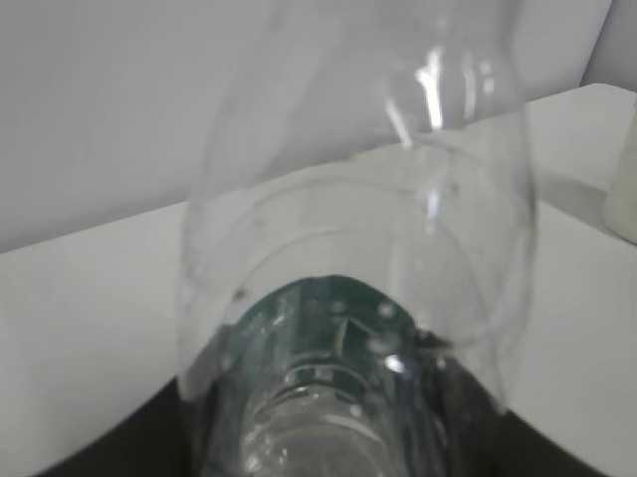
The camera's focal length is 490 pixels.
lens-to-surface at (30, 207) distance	0.236 m
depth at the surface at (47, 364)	0.186 m
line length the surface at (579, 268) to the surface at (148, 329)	0.243 m
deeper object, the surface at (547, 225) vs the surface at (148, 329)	the surface at (547, 225)
